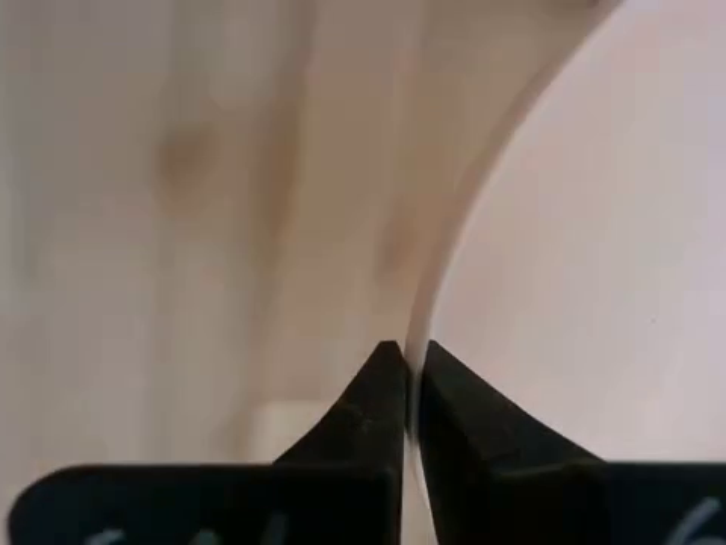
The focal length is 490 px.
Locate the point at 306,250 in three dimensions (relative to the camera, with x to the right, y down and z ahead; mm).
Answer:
(-23, -9, 198)

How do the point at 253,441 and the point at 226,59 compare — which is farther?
the point at 253,441

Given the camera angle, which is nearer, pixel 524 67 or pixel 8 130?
pixel 8 130

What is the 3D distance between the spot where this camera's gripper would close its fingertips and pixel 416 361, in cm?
1.3

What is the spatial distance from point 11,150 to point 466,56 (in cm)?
16.4

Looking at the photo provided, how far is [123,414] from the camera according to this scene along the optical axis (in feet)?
0.639

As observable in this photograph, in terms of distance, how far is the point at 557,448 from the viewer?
0.201 feet

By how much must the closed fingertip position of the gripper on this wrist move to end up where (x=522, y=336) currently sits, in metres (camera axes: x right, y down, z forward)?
(0.033, -0.001, 0.029)

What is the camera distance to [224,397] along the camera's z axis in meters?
0.208

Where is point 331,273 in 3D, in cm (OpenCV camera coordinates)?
(-1.3, 0.0, 20.4)

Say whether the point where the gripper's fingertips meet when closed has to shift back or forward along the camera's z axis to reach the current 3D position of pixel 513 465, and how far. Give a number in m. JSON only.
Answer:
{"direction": "back", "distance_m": 0.052}

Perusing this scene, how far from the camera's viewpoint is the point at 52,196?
6.47 inches

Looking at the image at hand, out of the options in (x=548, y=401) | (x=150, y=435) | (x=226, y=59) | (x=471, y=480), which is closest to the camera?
(x=471, y=480)

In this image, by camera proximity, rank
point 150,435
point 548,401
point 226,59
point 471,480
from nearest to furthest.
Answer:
1. point 471,480
2. point 548,401
3. point 226,59
4. point 150,435

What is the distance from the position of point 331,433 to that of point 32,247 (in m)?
0.152

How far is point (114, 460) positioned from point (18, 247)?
0.302 ft

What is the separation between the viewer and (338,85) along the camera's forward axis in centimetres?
18.1

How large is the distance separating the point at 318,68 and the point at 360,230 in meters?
0.063

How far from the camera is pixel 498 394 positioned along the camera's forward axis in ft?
0.260

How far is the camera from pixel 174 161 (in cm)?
17.2

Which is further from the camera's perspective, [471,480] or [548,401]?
[548,401]

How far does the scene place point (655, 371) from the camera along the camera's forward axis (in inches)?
5.98

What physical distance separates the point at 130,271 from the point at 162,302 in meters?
0.016

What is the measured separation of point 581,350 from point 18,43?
0.633 ft

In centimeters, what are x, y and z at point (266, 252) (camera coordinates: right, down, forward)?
(-3.8, -0.8, 19.3)

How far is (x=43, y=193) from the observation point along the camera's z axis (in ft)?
0.536

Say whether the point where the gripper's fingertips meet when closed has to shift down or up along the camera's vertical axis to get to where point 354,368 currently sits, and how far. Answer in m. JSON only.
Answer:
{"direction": "down", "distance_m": 0.025}
